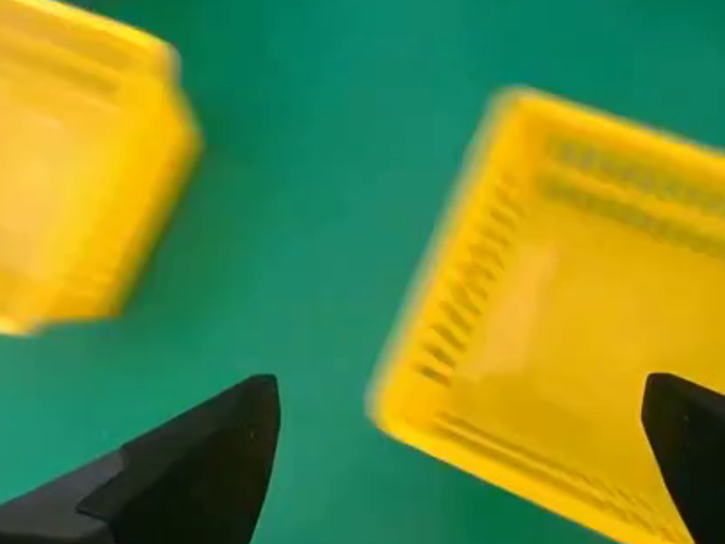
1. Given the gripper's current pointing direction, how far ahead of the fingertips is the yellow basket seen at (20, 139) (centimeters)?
Approximately 16.9 cm
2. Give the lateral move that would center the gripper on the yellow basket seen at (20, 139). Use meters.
0.186 m left
